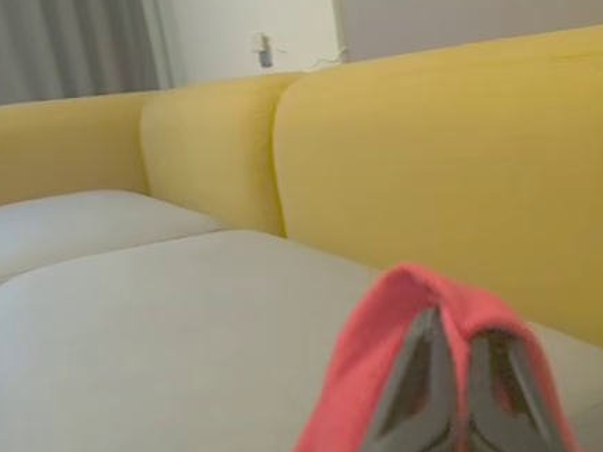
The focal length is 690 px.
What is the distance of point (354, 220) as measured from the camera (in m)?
1.260

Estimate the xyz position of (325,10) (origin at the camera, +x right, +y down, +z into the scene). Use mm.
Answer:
(68, -560, 1851)

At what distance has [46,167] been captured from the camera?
2561 mm

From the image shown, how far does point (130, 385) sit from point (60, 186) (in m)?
1.980

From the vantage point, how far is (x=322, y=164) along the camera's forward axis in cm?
134.9

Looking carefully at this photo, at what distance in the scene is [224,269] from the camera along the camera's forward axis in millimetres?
1143

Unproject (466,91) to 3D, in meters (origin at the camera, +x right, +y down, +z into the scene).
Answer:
(0.224, -0.185, 0.925)

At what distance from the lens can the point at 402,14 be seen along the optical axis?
156.3 cm

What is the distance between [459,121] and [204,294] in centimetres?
42.7

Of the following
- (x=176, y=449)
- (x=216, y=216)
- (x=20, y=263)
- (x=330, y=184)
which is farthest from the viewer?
(x=216, y=216)

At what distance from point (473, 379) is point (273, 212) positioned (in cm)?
157.2

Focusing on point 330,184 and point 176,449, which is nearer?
point 176,449

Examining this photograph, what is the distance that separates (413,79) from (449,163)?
0.175m

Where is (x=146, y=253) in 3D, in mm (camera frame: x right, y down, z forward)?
(-272, 53, 1323)

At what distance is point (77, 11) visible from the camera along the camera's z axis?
3382 millimetres

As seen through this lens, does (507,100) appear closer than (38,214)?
Yes

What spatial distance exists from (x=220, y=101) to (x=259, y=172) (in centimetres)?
28.9

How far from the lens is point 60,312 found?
1.046m

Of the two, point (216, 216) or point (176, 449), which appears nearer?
point (176, 449)

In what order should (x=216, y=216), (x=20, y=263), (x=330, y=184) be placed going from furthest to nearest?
(x=216, y=216) > (x=20, y=263) > (x=330, y=184)

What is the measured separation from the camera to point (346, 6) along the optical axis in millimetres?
1782

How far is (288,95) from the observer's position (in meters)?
1.520

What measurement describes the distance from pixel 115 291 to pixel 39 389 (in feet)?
0.975
